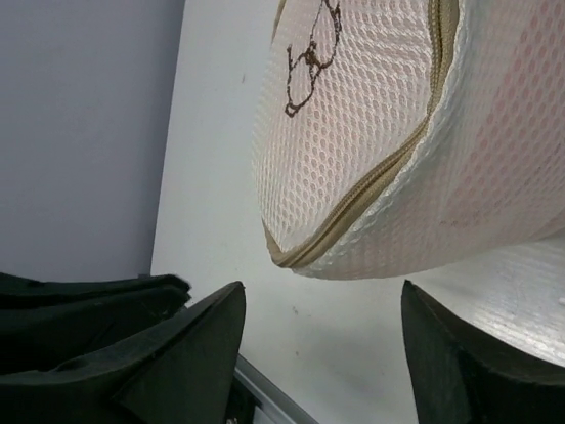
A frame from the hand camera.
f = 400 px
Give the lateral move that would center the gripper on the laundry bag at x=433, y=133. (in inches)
right by 1.2in
